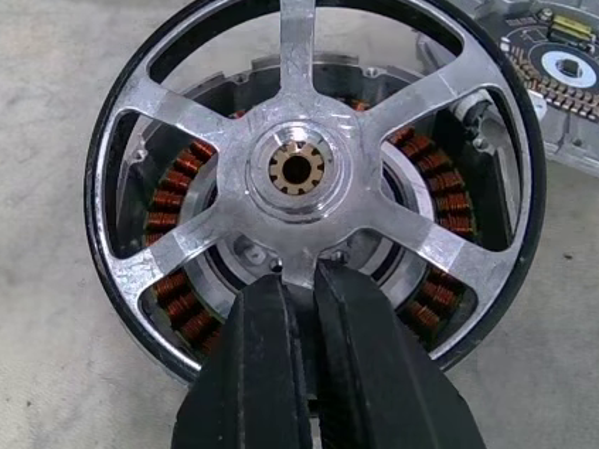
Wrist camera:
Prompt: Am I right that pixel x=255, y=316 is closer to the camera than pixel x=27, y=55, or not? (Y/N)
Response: Y.

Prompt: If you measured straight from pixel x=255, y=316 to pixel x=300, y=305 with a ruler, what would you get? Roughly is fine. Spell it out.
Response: Two centimetres.

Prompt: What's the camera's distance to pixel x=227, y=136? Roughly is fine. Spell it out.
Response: Ten centimetres.

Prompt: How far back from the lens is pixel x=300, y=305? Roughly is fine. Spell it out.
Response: Ten centimetres.

